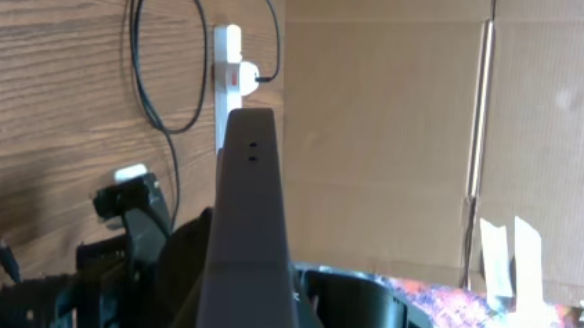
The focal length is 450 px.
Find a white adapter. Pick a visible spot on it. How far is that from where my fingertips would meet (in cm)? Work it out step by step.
Where the fingertips would meet: at (251, 293), depth ≈ 9.5 cm
White adapter: at (237, 72), depth ≈ 67.7 cm
Ahead = object depth - fingertip depth = 67.7 - 9.5 = 58.2 cm
Right of the fingertips ≈ -2.7 cm
Down from the fingertips ≈ -12.5 cm
Straight-line distance = √(ahead² + right² + down²) = √(58.2² + (-2.7)² + (-12.5)²) = 59.6 cm
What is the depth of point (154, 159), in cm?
55.2
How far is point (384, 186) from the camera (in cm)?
103.7
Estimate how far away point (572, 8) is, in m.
0.86
